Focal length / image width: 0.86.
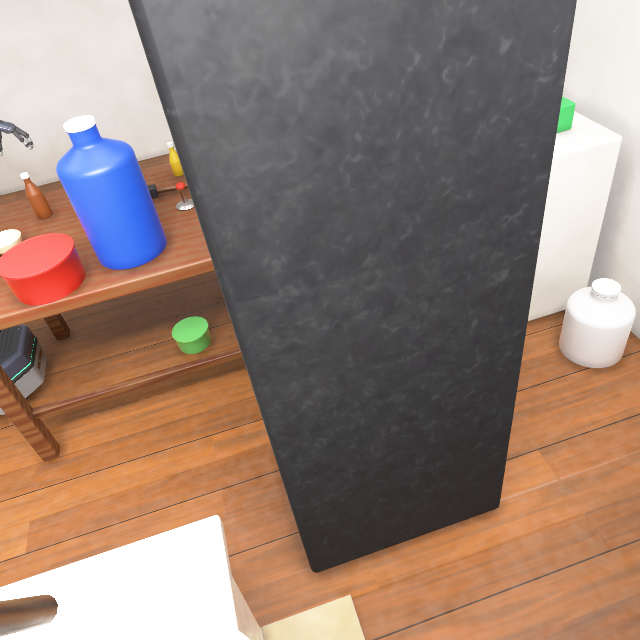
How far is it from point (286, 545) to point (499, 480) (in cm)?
77.4

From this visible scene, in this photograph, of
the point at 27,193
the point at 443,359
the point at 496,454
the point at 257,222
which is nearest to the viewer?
the point at 257,222

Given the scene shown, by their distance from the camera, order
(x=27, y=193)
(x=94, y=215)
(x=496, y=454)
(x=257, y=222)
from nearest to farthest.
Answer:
(x=257, y=222)
(x=496, y=454)
(x=94, y=215)
(x=27, y=193)

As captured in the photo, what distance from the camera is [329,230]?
1043 millimetres

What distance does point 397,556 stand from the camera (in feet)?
6.198

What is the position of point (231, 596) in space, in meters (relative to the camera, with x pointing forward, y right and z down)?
(1.221, -0.195, 0.608)

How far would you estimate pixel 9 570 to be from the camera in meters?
2.042

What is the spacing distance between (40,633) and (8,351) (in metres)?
1.707

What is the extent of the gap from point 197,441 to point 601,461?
1.595 m

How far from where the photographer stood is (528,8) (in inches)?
35.06

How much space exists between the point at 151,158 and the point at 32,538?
3.371 metres

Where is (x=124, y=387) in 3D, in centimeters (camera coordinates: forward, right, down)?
(231.2, -81.4, 28.1)

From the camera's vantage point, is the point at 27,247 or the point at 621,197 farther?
the point at 621,197

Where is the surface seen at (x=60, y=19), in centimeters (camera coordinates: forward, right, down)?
(390.9, -182.7, -211.6)

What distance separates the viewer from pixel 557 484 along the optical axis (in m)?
2.006

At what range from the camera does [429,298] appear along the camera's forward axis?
122.6 centimetres

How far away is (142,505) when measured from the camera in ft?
7.125

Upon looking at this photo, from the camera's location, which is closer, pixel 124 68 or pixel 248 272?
pixel 248 272

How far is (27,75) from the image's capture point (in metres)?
4.060

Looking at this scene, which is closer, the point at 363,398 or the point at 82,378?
the point at 363,398

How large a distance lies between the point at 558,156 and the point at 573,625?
1.594 meters

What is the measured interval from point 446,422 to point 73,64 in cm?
399.8

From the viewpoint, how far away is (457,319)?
129.4 centimetres
